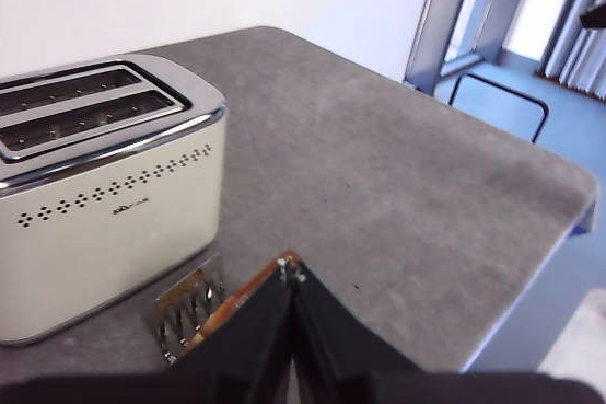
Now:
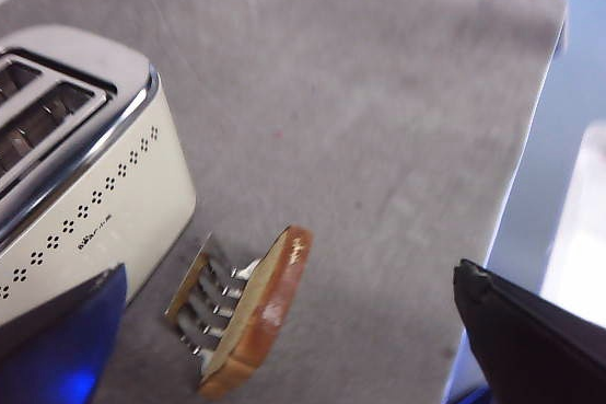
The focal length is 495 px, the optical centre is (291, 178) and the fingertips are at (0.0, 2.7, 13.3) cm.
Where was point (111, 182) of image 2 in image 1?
[159, 170]
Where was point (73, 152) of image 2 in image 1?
[140, 135]
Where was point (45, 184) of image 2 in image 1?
[110, 147]
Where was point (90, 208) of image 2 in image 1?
[136, 183]
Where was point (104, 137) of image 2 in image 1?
[167, 132]
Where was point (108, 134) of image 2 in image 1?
[171, 131]
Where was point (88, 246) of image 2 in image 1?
[120, 215]
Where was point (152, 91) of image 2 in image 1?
[216, 117]
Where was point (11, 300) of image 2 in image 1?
[48, 224]
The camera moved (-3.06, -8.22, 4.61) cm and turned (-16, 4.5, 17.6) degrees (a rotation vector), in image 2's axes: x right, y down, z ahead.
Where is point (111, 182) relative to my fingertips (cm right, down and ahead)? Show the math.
Match in image 1: (159, 170)
Lens distortion: small
With the camera's turn undone = (159, 170) rotated by (16, -4.5, -17.6) degrees = (94, 78)
Disparity in y = 78 - 182 = -104 px
Pixels from centre = 78 - 178 = -100 px
Depth = (focal length * move down - pixels from centre * move ahead) / disparity = (495 * (-8.22) - (-100) * 4.61) / (-104) = (-4068.9 - (-461)) / (-104) = -3607.9 / (-104) = 34.7 cm
Right of the camera = (x - centre x) * depth / focal length = (111 - 291) * 34.7 / 495 = -12.6 cm
Down from the camera = (y - centre y) * depth / focal length = (182 - 178) * 34.7 / 495 = 0.3 cm
From the fingertips = (right, down, depth) - fingertips = (-12.6, 0.3, 34.7) - (0.0, 2.7, 13.3) = (-12.6, -2.4, 21.4) cm
If I closed now, would that point be between the fingertips? no
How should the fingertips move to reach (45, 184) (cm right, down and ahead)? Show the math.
Match in image 1: (110, 147)
Lens distortion: small
With the camera's turn undone = (110, 147) rotated by (16, -4.5, -17.6) degrees = (33, 70)
Disparity in y = 70 - 184 = -114 px
Pixels from centre = 70 - 178 = -108 px
Depth = (focal length * move down - pixels from centre * move ahead) / disparity = (495 * (-8.22) - (-108) * 4.61) / (-114) = (-4068.9 - (-497.88)) / (-114) = -3571.02 / (-114) = 31.3 cm
Right of the camera: about -15.4 cm
Down from the camera: about 0.4 cm
From the fingertips = (right, down, depth) - fingertips = (-15.4, 0.4, 31.3) - (0.0, 2.7, 13.3) = (-15.4, -2.3, 18.0) cm
If I closed now, would that point be between the fingertips? no
